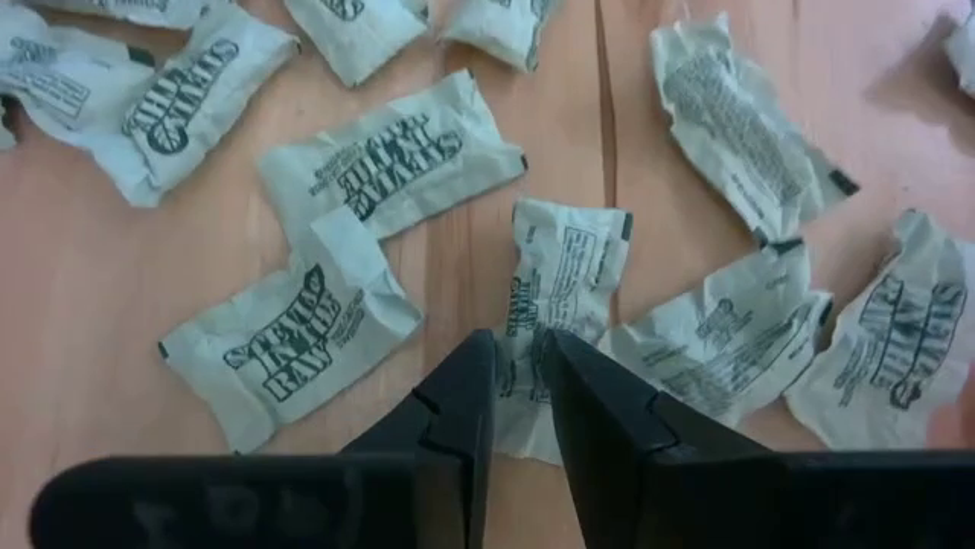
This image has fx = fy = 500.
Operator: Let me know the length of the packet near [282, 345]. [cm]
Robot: roughly 5 centimetres
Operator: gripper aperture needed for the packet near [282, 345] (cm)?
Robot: roughly 3 centimetres
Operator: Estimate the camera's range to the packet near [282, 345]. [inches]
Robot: roughly 4 inches
